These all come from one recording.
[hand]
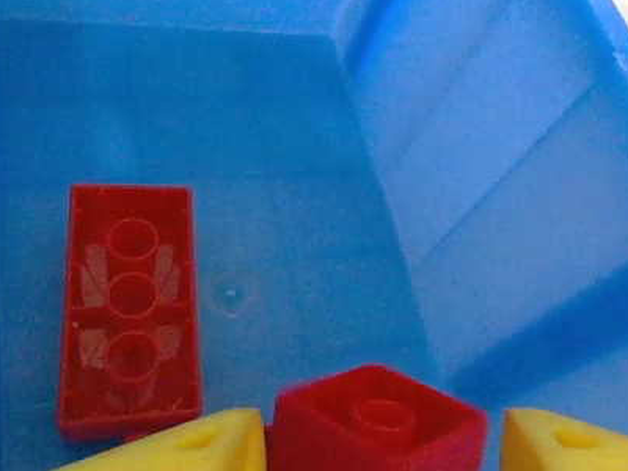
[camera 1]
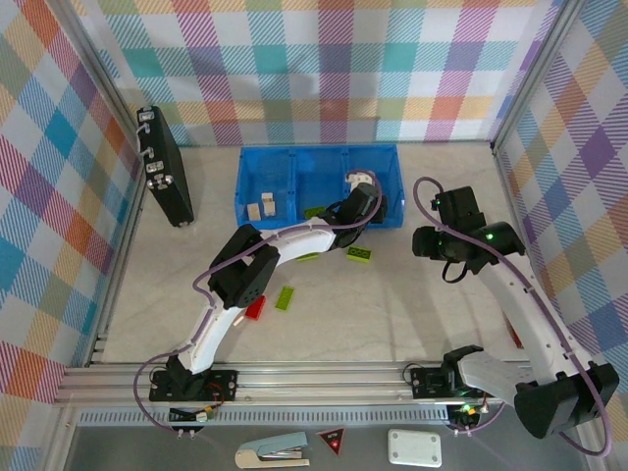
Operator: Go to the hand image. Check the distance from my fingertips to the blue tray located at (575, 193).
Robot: About 3.1 in.
